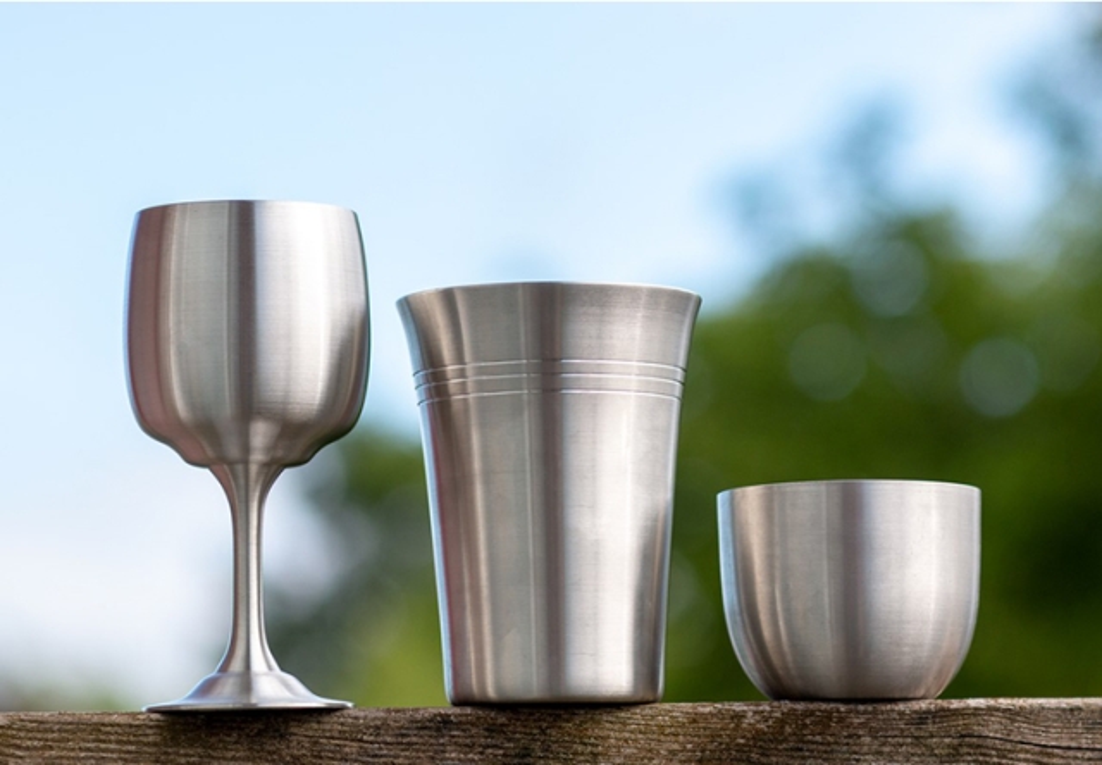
longest dimension the tall pewter tumbler
In m, please.
0.114 m
Tell me the width of the goblet stem near (247, 629) in the real world. In m, please.
0.008 m
Guess the length of the goblet stem near (247, 629). In m, please.
0.068 m
